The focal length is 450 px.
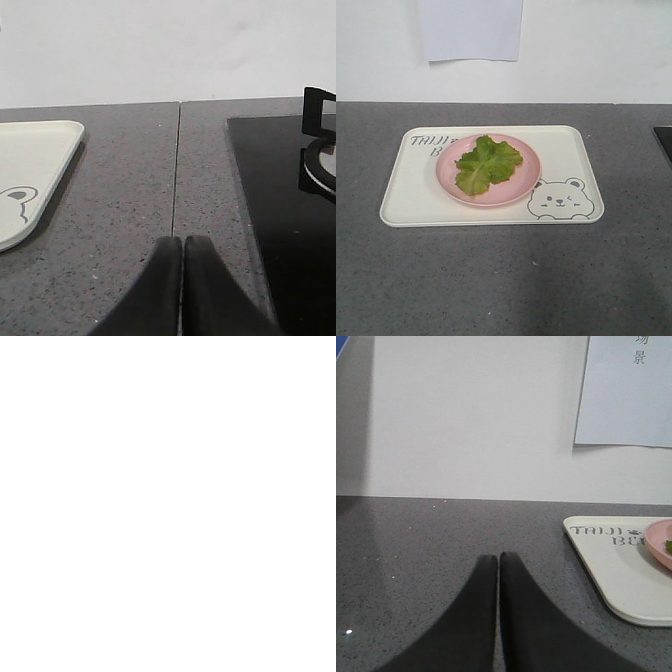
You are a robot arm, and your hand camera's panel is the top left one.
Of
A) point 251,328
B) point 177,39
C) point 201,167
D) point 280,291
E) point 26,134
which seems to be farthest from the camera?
point 177,39

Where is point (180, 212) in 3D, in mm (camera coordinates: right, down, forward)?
(11, 37, 376)

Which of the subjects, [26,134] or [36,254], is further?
[26,134]

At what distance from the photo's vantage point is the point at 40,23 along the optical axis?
2.076 ft

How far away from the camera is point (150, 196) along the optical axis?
0.41m

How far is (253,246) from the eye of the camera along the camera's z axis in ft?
1.07

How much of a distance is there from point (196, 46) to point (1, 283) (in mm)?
440

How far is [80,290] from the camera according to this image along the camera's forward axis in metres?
0.30

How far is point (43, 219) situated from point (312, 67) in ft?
1.47

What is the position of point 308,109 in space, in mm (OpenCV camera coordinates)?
(145, -60, 463)

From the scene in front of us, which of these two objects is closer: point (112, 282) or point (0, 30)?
point (112, 282)

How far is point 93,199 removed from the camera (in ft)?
1.33

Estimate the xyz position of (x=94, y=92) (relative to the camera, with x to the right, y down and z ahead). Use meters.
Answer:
(-0.108, -0.112, 0.673)

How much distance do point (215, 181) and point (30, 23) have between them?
0.38 metres

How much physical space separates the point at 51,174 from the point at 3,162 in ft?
0.23

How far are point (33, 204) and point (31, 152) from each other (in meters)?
0.12

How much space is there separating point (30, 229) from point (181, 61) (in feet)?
1.22

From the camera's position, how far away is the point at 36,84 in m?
0.67

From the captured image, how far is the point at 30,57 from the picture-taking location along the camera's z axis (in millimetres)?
654

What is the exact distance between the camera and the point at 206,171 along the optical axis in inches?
17.61

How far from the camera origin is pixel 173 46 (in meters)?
0.64

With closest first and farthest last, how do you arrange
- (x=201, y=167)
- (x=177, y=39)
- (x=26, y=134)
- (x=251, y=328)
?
1. (x=251, y=328)
2. (x=201, y=167)
3. (x=26, y=134)
4. (x=177, y=39)

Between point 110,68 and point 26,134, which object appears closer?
point 26,134
